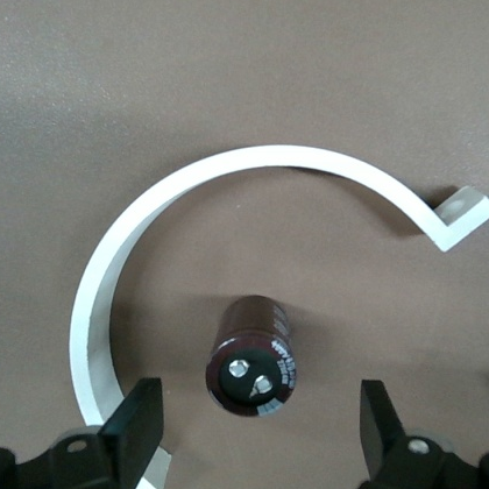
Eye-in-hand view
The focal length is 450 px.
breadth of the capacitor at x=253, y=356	2.9 cm
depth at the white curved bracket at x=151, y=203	16.0 cm
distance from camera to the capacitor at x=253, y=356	14.9 cm
